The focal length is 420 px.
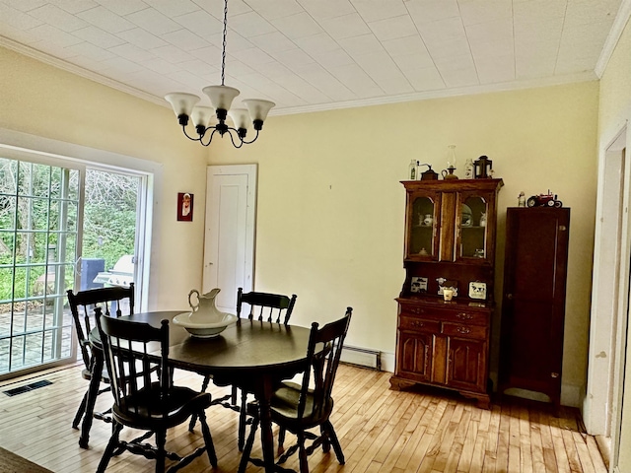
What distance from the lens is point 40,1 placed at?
2748mm

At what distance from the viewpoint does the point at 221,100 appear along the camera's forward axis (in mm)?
2504

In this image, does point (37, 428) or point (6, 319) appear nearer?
point (37, 428)

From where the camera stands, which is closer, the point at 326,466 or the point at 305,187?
the point at 326,466

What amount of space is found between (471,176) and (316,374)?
97.2 inches

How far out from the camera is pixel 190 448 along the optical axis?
2.68 metres

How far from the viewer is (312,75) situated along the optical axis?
3857mm

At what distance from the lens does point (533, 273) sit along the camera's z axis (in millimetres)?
3531

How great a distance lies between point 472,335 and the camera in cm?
355

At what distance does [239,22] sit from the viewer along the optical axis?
290 cm

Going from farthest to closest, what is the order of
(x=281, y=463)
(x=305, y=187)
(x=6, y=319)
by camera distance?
(x=305, y=187) > (x=6, y=319) > (x=281, y=463)

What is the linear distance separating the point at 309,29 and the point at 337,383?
3.07 metres

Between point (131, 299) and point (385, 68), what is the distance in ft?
9.49

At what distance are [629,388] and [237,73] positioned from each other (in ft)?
12.1

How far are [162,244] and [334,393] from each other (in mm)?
2695

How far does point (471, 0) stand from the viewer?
100 inches

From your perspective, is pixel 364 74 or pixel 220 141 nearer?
pixel 364 74

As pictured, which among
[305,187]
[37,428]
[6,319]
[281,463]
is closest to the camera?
[281,463]

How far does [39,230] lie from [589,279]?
4.89m

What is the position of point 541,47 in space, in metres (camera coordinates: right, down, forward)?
(1.71, -1.42, 3.14)

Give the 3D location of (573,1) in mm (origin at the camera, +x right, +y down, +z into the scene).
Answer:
(1558, -1421, 2518)

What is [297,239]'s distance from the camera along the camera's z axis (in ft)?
16.1

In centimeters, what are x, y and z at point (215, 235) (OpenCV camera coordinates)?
(-131, -2, 545)
